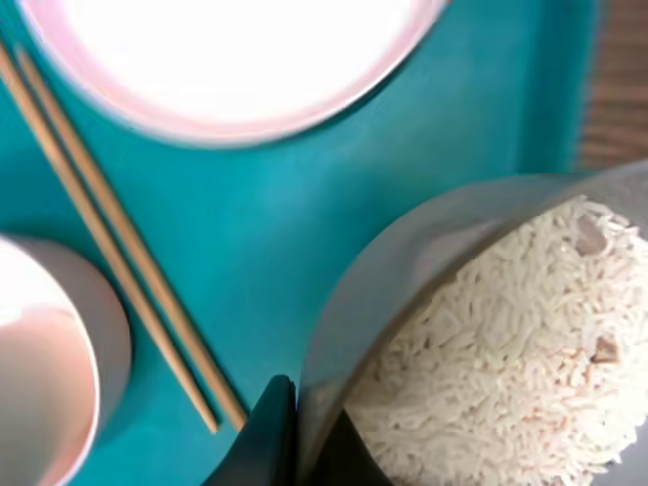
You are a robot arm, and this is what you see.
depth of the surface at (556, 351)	12.6 centimetres
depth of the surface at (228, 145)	19.3 centimetres
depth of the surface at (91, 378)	17.2 centimetres
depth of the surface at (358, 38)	17.6 centimetres
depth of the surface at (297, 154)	19.2 centimetres
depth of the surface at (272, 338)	20.3 centimetres
